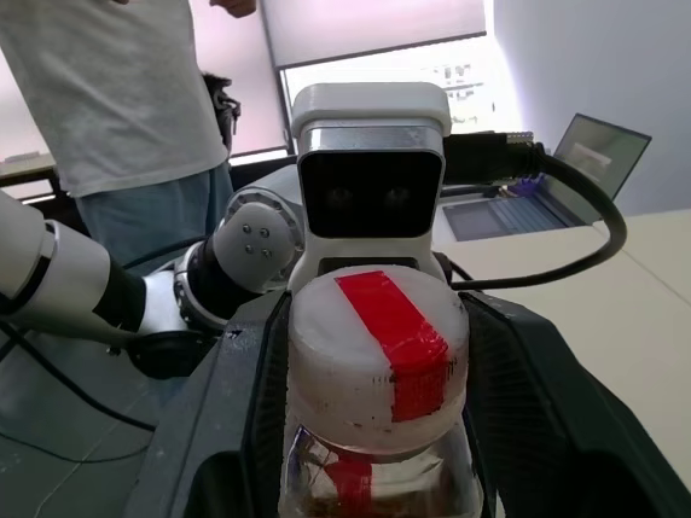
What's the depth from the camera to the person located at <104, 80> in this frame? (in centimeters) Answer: roughly 84.8 centimeters
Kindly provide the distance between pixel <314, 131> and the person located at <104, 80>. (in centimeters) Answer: roughly 89.0 centimeters
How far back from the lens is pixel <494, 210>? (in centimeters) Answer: roughly 103.3 centimeters
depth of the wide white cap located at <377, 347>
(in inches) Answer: roughly 3.4 inches
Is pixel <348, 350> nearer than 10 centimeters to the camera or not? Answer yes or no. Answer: yes
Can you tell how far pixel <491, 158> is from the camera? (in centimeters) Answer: roughly 15.2 centimeters
